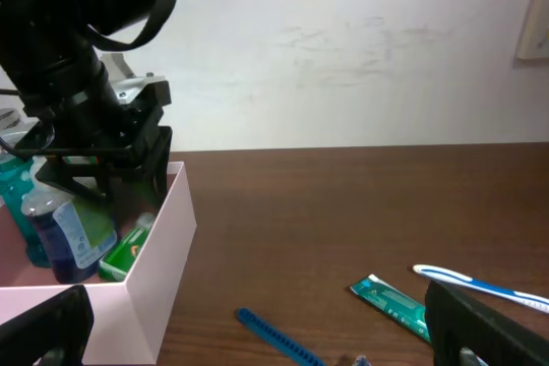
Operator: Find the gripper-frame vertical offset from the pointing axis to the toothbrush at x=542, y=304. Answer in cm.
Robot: Move the gripper 13.7 centimetres down.
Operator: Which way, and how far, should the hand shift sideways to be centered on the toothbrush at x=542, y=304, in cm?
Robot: Roughly 24.6 centimetres right.
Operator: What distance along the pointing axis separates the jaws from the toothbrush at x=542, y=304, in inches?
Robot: Close to 5.4 inches.
